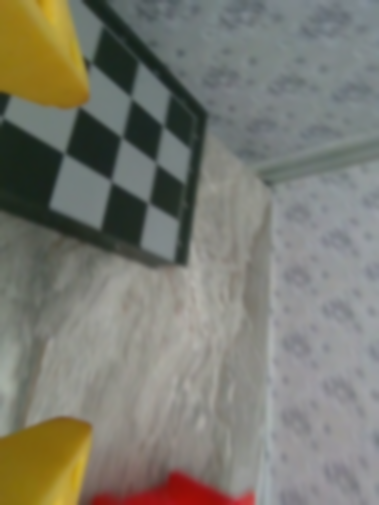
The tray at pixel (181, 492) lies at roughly 28.5 centimeters from the camera.
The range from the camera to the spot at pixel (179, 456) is 32.4 centimeters.
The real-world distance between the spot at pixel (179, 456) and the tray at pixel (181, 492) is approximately 4.0 centimeters.
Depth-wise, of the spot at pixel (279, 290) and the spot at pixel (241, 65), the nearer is the spot at pixel (241, 65).
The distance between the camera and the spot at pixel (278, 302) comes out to 54.2 centimeters.
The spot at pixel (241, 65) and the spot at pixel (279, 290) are 35.4 centimeters apart.
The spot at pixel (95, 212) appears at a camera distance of 22.5 centimeters.
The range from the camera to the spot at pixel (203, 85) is 40.6 centimeters.
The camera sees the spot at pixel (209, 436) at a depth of 36.5 centimeters.
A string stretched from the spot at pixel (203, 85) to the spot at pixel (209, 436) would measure 44.1 centimeters.
